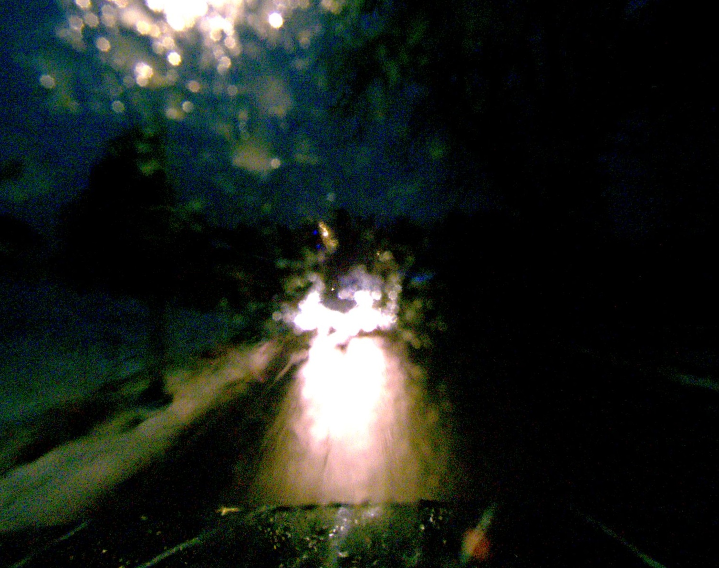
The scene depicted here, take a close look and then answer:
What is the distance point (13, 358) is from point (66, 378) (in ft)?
9.30

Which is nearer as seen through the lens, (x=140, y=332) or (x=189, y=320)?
(x=140, y=332)

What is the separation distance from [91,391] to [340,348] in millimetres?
5530

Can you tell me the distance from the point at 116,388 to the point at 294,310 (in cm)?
1964

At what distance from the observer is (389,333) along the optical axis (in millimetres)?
14241

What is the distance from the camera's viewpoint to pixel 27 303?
73.9 feet

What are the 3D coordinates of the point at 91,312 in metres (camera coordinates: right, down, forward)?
(-13.26, 1.41, 21.07)

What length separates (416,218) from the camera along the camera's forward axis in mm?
56606

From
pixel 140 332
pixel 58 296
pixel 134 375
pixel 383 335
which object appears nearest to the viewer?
pixel 134 375

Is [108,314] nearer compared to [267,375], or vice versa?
[267,375]

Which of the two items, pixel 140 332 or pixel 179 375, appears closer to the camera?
pixel 179 375

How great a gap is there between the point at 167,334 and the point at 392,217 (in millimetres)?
41754

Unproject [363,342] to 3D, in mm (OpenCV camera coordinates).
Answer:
(86, 1679, 12396)

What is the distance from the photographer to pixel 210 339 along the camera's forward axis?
15498 millimetres

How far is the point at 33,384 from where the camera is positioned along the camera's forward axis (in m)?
8.59

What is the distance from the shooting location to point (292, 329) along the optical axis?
15.8 meters

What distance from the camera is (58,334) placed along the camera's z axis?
14.6 m

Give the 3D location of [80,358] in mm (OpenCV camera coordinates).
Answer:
(-7266, 1931, 11079)

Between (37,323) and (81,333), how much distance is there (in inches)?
128

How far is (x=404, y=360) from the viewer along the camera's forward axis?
9530mm

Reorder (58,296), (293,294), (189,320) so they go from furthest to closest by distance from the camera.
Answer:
(293,294)
(58,296)
(189,320)

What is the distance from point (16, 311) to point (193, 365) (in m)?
15.3

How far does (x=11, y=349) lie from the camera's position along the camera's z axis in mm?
11534
